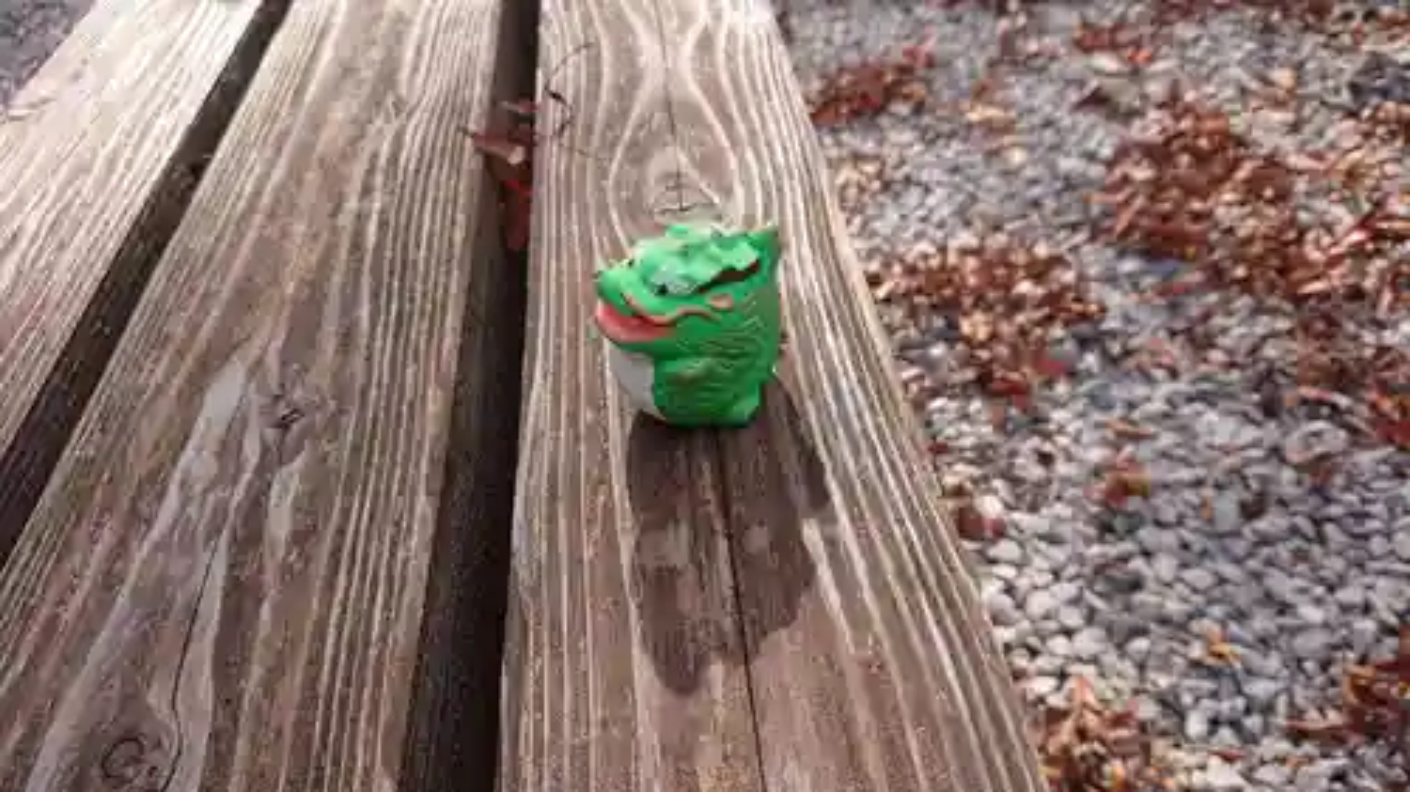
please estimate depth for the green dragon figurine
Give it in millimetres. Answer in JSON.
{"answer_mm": 398}
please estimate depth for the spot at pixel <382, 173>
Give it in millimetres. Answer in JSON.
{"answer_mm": 529}
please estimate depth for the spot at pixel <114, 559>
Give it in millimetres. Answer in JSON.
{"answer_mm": 403}
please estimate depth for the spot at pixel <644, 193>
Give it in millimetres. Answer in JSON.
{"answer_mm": 505}
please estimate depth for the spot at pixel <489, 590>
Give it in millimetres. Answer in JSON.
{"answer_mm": 421}
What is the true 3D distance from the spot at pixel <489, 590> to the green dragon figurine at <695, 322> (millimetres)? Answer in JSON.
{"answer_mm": 95}
